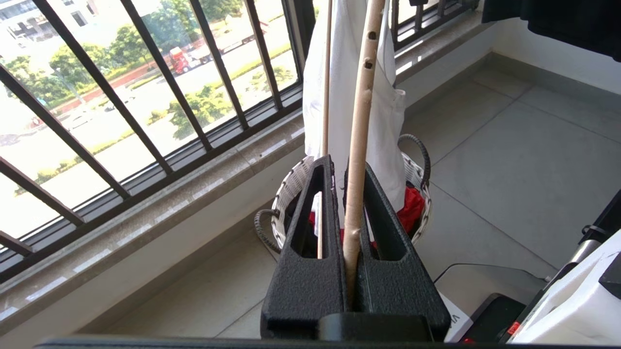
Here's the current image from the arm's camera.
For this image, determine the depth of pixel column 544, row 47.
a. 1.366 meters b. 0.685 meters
a.
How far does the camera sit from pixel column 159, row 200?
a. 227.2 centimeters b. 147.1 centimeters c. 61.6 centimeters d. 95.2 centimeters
d.
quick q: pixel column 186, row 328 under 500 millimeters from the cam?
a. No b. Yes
a.
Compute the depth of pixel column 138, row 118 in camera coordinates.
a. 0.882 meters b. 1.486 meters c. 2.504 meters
a.
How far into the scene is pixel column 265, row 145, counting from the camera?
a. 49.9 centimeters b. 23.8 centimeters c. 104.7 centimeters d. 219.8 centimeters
c.
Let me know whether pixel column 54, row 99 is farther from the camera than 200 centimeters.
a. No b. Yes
a.
